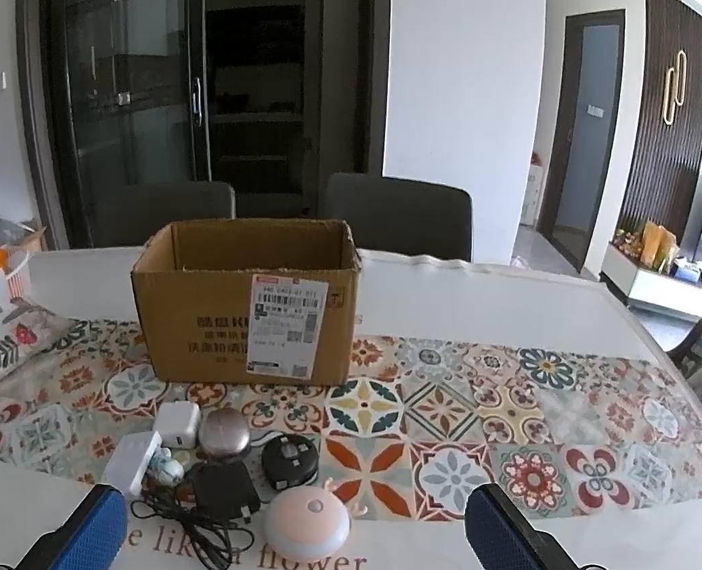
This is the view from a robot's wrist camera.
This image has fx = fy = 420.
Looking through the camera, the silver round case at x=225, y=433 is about 36.1cm away.
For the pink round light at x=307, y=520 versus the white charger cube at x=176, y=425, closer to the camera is the pink round light.
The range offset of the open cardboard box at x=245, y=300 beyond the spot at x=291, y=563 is 12.7cm.
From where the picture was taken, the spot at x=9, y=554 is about 22.1cm away.
